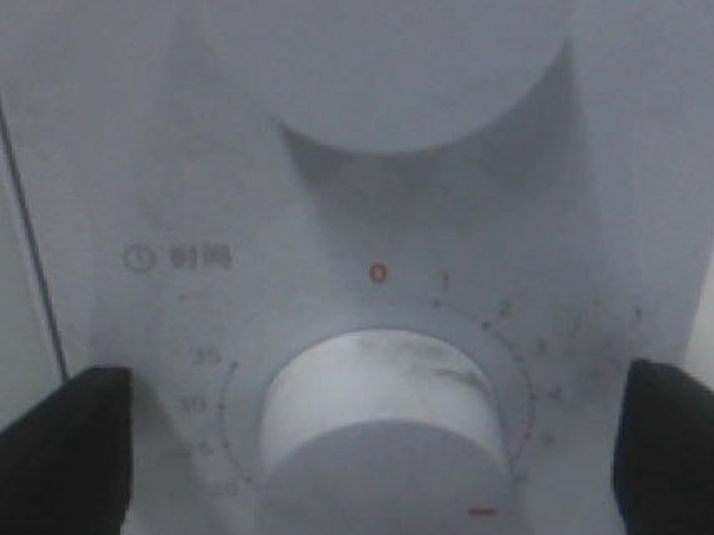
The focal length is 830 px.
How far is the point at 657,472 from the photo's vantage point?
0.354ft

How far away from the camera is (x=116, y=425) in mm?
113

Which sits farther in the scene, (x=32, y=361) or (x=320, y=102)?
(x=32, y=361)

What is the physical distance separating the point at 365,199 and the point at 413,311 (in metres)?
0.02

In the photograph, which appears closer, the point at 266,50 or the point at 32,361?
the point at 266,50

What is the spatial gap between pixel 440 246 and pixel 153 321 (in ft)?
0.14

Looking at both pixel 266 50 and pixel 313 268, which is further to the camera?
pixel 313 268

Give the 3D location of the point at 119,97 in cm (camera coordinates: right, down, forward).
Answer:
(-2.9, -2.1, 10.2)

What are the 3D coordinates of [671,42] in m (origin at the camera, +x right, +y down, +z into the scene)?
(0.038, -0.027, 0.099)

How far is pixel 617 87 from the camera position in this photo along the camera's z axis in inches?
4.03

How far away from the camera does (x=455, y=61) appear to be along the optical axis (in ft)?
0.27

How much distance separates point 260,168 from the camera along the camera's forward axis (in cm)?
10.8

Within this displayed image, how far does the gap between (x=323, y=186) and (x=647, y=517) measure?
0.06 m

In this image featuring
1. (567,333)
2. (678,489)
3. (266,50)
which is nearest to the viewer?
(266,50)

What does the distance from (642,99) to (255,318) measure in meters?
0.06

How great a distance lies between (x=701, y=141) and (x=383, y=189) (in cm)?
4.2

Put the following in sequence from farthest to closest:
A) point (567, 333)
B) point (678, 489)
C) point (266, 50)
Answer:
point (567, 333), point (678, 489), point (266, 50)

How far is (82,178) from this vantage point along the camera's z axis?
0.11m

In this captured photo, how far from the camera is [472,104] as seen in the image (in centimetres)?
8.5

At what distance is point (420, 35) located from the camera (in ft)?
0.27

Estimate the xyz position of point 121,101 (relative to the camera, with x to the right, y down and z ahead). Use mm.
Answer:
(-29, -21, 103)

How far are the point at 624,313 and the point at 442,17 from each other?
61 millimetres

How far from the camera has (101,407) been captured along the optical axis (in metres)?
0.11
